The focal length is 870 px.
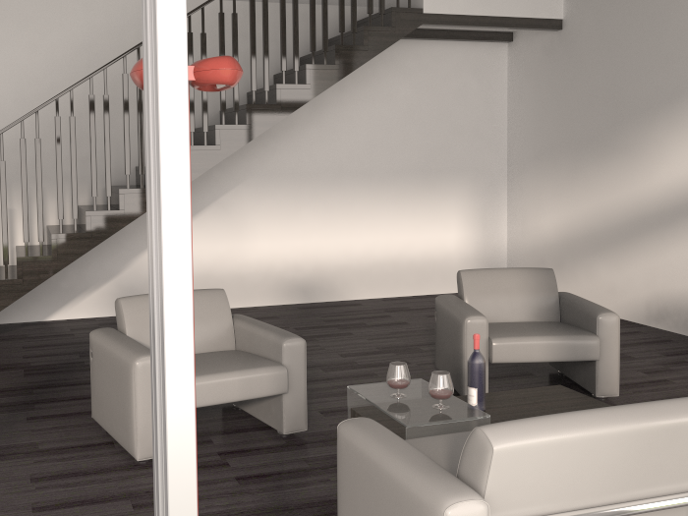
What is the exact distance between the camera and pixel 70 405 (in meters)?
5.23

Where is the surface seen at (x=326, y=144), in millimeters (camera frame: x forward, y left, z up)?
(8783, 175, 1145)

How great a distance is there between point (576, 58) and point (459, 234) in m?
2.21

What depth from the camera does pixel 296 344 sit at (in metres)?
4.57

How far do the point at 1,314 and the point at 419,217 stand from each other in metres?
4.26

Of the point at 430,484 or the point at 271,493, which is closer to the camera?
the point at 430,484

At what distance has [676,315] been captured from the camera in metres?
7.31

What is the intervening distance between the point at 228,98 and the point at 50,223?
2059 mm

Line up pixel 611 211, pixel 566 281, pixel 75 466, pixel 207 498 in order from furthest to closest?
1. pixel 566 281
2. pixel 611 211
3. pixel 75 466
4. pixel 207 498

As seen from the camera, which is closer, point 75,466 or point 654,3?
point 75,466

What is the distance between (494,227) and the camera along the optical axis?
9.58 meters

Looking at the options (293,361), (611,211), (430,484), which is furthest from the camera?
(611,211)

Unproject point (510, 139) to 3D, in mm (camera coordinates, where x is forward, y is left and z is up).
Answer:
(9464, -1797, 1288)

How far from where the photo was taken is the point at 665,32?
7.20 metres

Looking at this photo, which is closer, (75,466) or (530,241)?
(75,466)

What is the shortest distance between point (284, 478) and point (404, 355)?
8.55 ft

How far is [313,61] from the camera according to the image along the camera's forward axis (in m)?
7.62

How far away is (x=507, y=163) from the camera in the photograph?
31.3ft

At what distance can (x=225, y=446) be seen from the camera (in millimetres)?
4490

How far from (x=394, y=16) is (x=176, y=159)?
6.63m

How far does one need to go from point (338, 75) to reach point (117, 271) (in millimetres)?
2774

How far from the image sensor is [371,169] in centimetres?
898

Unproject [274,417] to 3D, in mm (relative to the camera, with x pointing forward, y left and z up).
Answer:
(4660, 370, -845)
